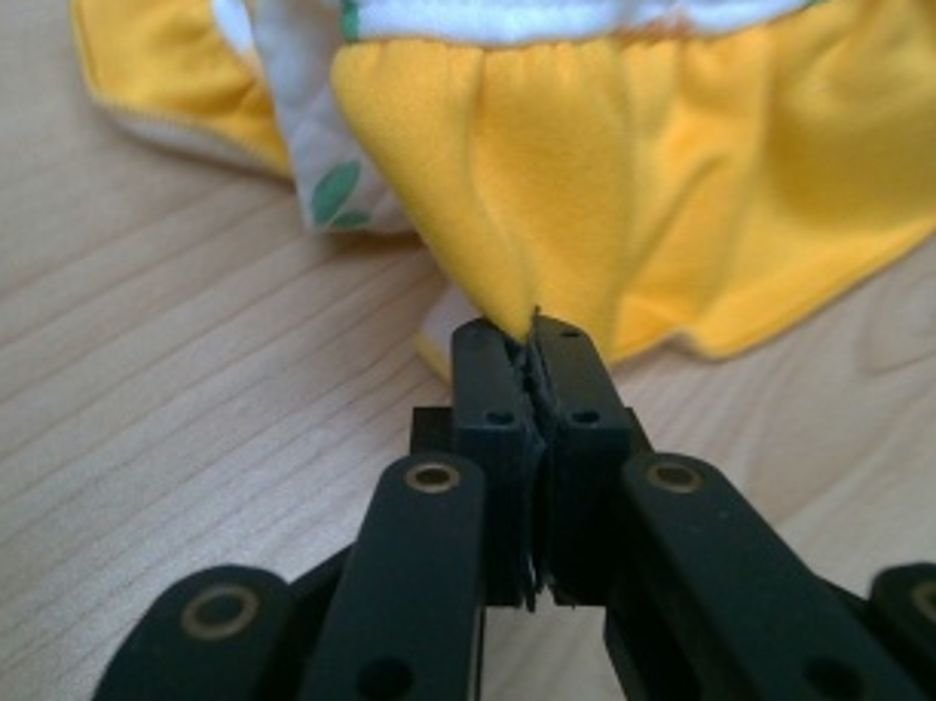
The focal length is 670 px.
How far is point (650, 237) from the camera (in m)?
0.141
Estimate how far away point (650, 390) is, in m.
0.147
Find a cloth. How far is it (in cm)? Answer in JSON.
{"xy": [665, 142], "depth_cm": 14.4}
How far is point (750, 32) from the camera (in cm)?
14.0
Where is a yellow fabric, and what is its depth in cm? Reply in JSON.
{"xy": [659, 188], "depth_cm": 14.6}
